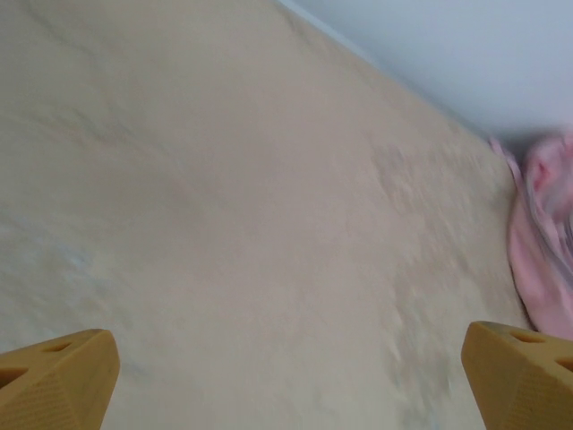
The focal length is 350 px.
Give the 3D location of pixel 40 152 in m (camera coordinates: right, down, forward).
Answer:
(-0.161, -0.040, 0.229)

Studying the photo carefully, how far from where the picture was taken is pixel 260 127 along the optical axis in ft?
1.080

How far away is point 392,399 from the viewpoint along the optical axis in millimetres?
296

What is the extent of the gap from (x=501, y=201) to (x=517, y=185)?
0.199ft

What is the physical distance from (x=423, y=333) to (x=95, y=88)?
361mm

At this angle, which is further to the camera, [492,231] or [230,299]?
[492,231]

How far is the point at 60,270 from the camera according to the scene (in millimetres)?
211

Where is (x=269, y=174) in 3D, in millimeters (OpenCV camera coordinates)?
(-12, -35, 315)

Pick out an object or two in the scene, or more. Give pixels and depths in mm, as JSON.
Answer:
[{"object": "bag", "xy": [546, 242], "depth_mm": 434}]

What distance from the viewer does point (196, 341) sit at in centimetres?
23.6

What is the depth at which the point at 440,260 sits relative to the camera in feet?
1.282

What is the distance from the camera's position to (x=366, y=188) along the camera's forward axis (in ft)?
1.221

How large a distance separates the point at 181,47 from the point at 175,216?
0.537 ft

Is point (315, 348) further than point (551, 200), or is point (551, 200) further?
point (551, 200)

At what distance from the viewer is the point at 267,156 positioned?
0.321 meters

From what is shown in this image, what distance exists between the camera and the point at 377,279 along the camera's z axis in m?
0.335

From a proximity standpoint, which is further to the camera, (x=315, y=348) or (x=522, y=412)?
(x=315, y=348)

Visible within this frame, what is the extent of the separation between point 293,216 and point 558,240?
0.358m
